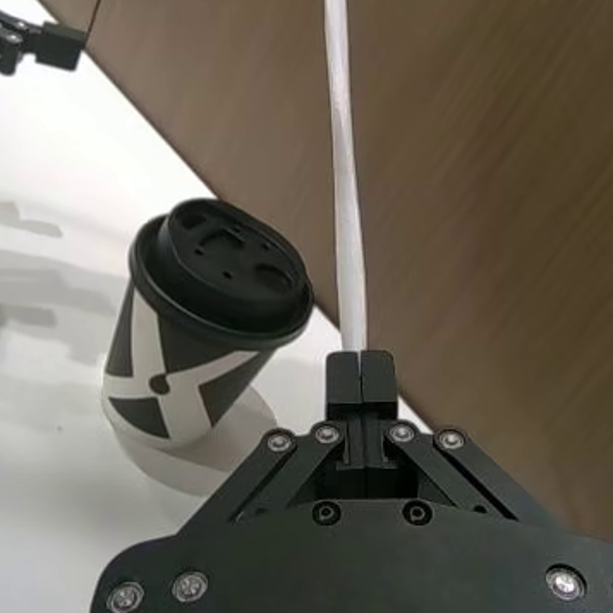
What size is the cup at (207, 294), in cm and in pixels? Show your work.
Real size ≈ 12.1 cm
Edge pixels: (104, 407), (270, 227)
Size in the image = √((270 − 104)² + (407 − 227)²) = 245 px
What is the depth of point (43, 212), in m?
0.451
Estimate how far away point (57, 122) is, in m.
0.557
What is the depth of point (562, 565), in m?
0.103
